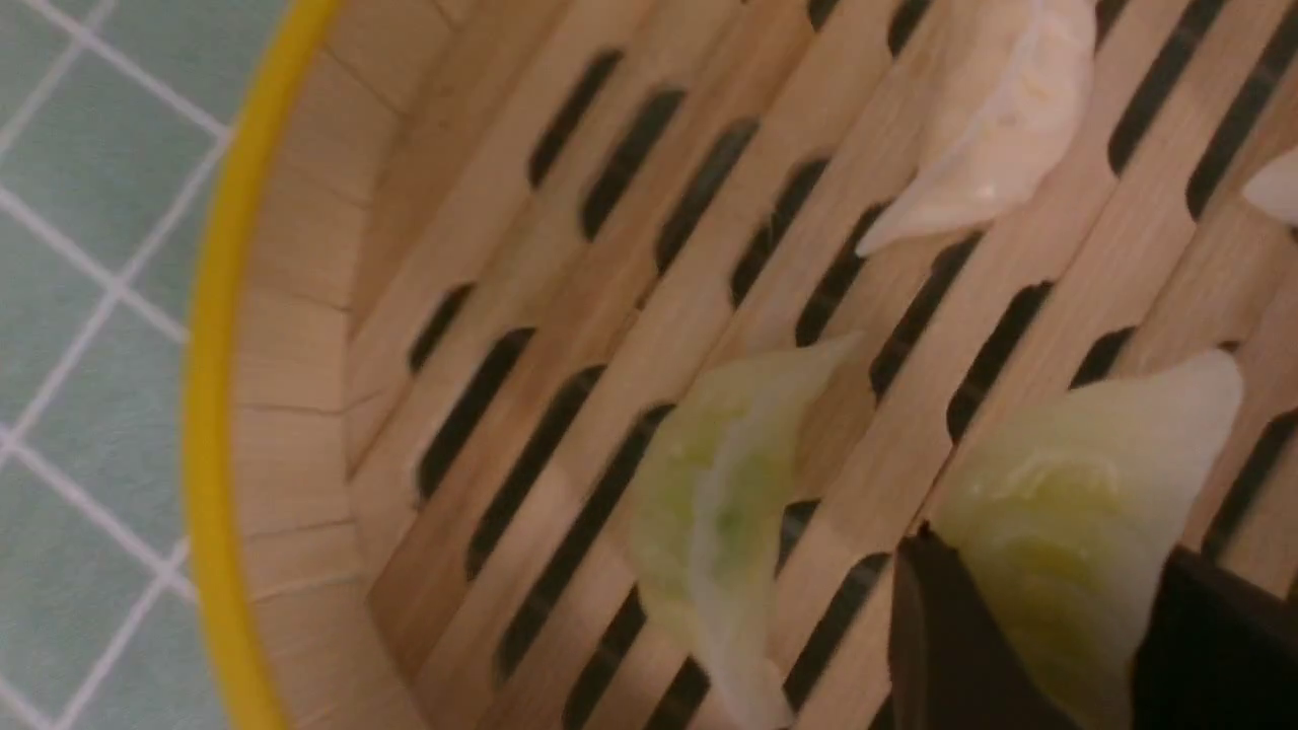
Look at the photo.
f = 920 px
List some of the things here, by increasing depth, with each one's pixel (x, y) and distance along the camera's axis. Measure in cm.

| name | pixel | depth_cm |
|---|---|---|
| white dumpling | [1012, 96] | 14.7 |
| round bamboo steamer basket | [461, 262] | 16.3 |

